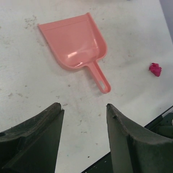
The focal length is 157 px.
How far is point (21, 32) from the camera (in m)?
0.319
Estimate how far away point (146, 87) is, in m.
0.495
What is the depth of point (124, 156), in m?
0.070
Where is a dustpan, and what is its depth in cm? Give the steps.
Position in the image: (76, 43)
Opposite edges: (64, 19), (103, 93)
Span in pixels = √((103 − 64)² + (93 − 19)²) = 84 px
Actual span ≈ 20.1 cm
Distance = focal length × actual span ÷ span in pixels = 157 × 20.1 ÷ 84 = 37.6 cm
